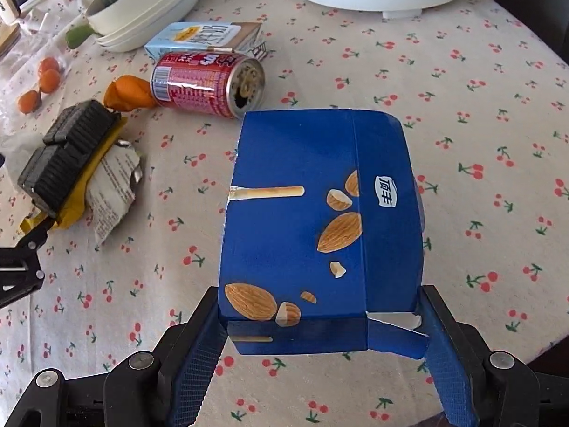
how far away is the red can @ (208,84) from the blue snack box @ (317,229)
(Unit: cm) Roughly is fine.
16 cm

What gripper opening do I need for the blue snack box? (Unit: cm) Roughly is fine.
7 cm

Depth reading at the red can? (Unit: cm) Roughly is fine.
21 cm

